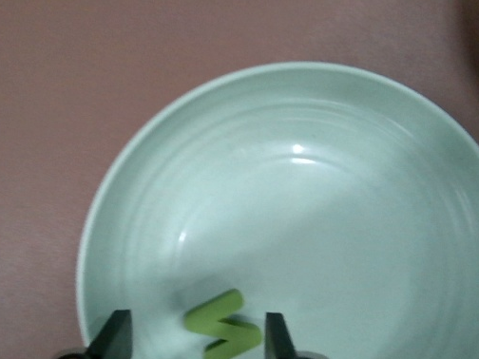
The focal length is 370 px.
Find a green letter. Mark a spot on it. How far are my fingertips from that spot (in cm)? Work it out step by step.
Where the fingertips would meet: at (197, 339), depth ≈ 16.4 cm
Green letter: at (222, 328), depth ≈ 17.9 cm
Forward = object depth − fingertip depth = 17.9 − 16.4 = 1.5 cm
Right of the fingertips ≈ 1.1 cm
Down from the fingertips ≈ 0.0 cm
Straight-line distance = √(forward² + right² + down²) = √(1.5² + 1.1² + 0.0²) = 1.9 cm
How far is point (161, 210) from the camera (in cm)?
17.9
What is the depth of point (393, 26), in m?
0.183
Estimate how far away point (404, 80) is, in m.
0.184
